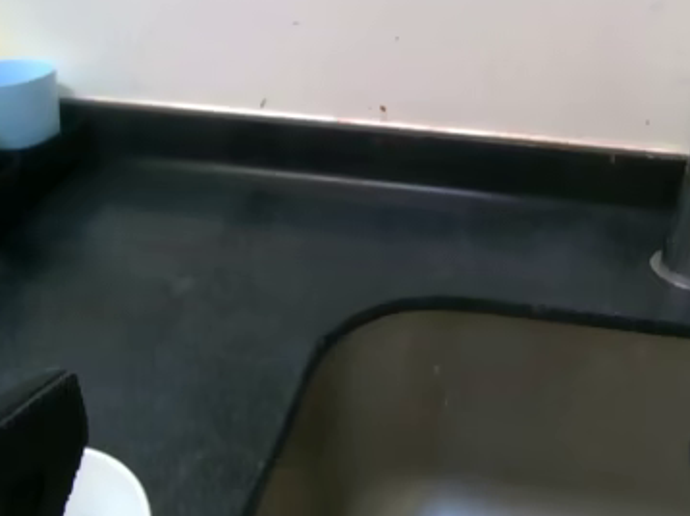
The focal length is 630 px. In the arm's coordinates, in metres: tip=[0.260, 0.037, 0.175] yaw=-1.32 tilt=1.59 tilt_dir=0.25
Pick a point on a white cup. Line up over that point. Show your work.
White cup: pixel (101, 505)
Spot straight below the gripper: below the picture
Offset right in the picture ≈ -0.122 m
Offset up in the picture ≈ 0.093 m
Picture right, in the arm's axes = (cos(yaw), sin(yaw)) = (cos(-1.32), sin(-1.32)) = (0.248, -0.969)
Picture up, in the arm's axes = (-sin(yaw), cos(yaw)) = (0.969, 0.248)
Move = offset right × picture right + offset up × picture up = -0.122 × (0.248, -0.969) + 0.093 × (0.969, 0.248) = (0.060, 0.141) m
Target = tip + move = (0.260, 0.037) + (0.060, 0.141) = (0.320, 0.178) m
Length of the move = √(0.060² + 0.141²) = 0.153 m
Lined up already (within 0.02 m)? 0.153 ≥ 0.02, so no
